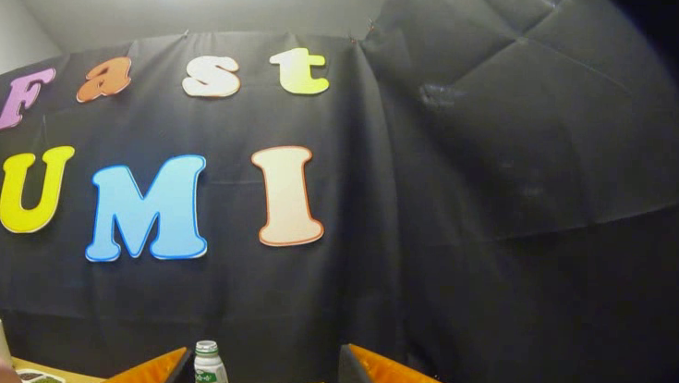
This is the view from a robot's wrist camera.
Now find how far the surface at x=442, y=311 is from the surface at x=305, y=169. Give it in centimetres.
Estimated: 55.1 centimetres.
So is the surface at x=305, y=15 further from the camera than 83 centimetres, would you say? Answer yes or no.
yes
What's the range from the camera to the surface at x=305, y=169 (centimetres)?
It's about 84.7 centimetres away.
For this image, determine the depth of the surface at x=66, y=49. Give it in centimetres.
The surface at x=66, y=49 sits about 98.1 centimetres away.
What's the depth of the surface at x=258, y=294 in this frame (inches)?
Roughly 26.6 inches.
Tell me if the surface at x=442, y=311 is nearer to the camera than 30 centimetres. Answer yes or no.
no
